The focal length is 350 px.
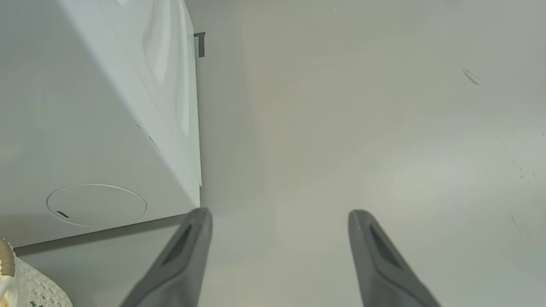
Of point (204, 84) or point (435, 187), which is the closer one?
point (435, 187)

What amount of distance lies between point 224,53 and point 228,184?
32.4 centimetres

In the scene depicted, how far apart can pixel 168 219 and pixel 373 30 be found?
0.535m

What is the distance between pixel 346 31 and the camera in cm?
72.9

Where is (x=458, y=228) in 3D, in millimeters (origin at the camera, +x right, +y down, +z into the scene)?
(238, 97, 446)

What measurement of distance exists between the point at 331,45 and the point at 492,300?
1.679 ft

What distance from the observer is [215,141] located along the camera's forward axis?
0.587 m

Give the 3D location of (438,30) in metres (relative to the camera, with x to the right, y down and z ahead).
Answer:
(0.318, -0.235, 0.700)

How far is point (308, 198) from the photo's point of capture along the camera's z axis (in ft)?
1.637

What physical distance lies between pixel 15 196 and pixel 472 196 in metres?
0.564

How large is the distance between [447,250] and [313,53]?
1.428 feet

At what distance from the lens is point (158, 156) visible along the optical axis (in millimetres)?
368

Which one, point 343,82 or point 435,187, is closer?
point 435,187

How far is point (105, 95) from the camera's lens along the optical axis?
0.293m

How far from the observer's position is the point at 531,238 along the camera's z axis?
0.428 m

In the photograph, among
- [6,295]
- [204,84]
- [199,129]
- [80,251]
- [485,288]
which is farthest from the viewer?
[204,84]

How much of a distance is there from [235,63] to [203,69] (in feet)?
0.211

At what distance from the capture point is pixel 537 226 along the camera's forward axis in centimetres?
43.6

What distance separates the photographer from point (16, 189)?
0.362 meters

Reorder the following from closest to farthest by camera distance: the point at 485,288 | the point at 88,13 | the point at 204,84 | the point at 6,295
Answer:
the point at 88,13
the point at 6,295
the point at 485,288
the point at 204,84

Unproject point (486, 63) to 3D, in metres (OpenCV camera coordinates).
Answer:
(0.373, -0.156, 0.630)

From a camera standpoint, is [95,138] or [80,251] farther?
[80,251]

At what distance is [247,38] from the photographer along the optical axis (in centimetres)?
75.2
